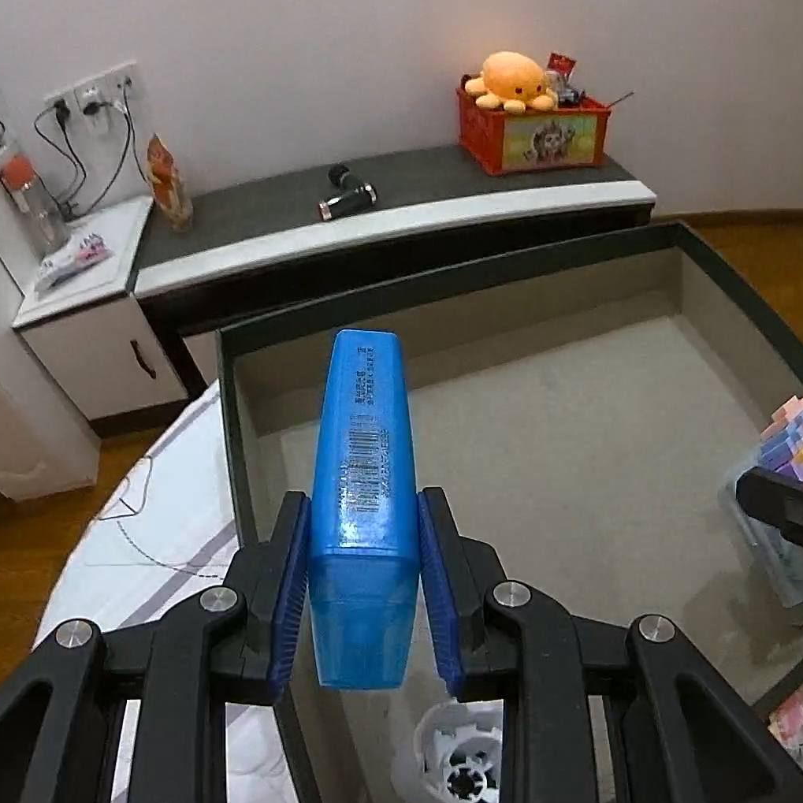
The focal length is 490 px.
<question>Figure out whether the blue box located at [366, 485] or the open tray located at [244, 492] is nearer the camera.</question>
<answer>The blue box.</answer>
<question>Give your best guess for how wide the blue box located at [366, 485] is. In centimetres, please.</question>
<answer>2.3cm.</answer>
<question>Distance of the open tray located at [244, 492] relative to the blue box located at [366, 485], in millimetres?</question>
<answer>82mm.</answer>
